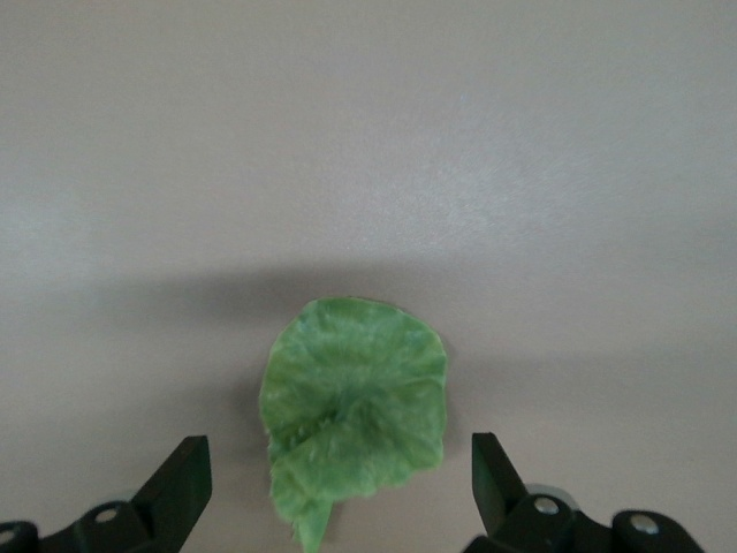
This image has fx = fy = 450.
Operator: Say whether the lettuce near (354,408) is less than 4 centimetres from the pincer tips.
Robot: No.
